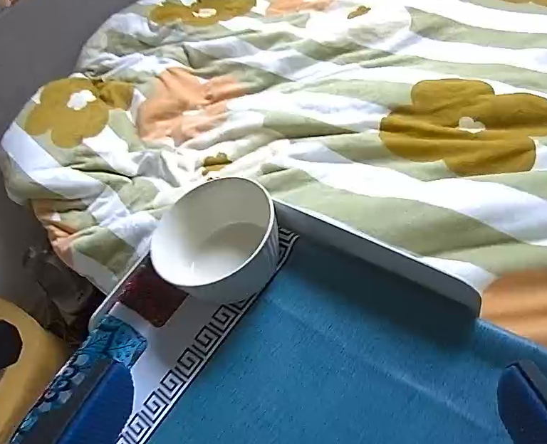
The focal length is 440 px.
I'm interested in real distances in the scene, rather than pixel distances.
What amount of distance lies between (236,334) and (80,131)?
2.521 feet

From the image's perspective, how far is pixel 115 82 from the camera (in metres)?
1.033

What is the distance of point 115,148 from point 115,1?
663mm

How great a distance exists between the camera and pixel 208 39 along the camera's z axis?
1037mm

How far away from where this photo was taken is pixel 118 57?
3.673 feet

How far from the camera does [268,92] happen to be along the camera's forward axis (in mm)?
905

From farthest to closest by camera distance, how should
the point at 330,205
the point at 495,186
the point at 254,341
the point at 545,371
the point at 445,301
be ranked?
the point at 330,205
the point at 495,186
the point at 254,341
the point at 445,301
the point at 545,371

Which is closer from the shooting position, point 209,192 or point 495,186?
point 209,192

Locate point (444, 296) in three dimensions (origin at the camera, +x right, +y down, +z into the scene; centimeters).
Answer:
(12.4, 5.4, 30.0)

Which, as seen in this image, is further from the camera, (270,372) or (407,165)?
(407,165)

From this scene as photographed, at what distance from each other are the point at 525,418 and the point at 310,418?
0.219 meters

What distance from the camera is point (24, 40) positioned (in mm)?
1064

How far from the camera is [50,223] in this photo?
892mm

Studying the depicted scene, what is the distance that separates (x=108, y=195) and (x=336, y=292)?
2.226 ft

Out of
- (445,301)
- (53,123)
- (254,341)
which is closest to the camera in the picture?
(445,301)

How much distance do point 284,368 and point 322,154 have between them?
0.460m

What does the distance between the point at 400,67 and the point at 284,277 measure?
0.596 metres

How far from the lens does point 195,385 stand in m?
0.334

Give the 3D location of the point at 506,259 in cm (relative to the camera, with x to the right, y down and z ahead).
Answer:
(28.1, 4.4, 47.9)

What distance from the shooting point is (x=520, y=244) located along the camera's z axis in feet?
1.580

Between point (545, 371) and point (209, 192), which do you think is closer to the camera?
point (545, 371)

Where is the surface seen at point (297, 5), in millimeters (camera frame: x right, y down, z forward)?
(55, -592, 1094)

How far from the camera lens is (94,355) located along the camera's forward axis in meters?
0.376
